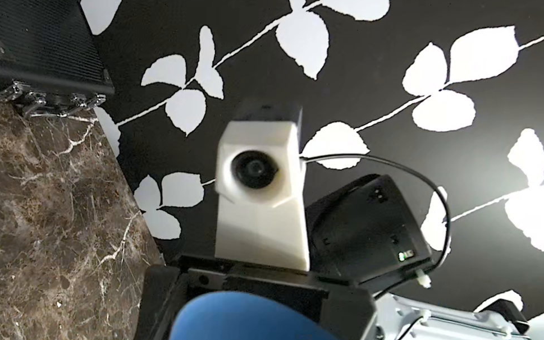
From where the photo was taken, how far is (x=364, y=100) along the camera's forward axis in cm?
73.5

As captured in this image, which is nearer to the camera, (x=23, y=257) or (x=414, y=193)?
(x=23, y=257)

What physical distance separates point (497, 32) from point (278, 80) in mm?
314

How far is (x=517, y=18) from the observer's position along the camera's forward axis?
71.4cm

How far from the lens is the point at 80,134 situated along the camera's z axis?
0.561 m

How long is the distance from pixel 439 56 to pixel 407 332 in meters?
0.501

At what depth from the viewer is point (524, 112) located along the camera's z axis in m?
0.740

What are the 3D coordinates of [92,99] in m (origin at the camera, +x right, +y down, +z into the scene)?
(-0.274, -0.107, 0.551)

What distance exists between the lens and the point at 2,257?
0.312 metres

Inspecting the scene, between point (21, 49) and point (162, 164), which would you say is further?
point (162, 164)

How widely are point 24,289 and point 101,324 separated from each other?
0.437 ft

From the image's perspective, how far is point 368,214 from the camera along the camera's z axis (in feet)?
0.815

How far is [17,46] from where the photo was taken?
37.3cm

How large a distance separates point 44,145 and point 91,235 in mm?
133

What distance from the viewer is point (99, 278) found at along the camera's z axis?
18.36 inches

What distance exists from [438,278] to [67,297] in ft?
2.200

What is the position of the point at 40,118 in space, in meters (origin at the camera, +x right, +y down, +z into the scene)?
(-0.314, -0.071, 0.468)

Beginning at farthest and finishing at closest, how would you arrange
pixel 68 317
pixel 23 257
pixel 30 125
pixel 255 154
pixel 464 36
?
pixel 464 36 → pixel 30 125 → pixel 68 317 → pixel 23 257 → pixel 255 154

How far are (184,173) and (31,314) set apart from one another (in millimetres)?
458

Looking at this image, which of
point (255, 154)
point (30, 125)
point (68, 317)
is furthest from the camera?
point (30, 125)

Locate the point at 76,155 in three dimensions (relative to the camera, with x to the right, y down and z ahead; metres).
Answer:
(-0.293, -0.025, 0.528)

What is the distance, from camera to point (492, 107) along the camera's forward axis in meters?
0.738

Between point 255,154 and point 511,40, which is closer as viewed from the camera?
point 255,154
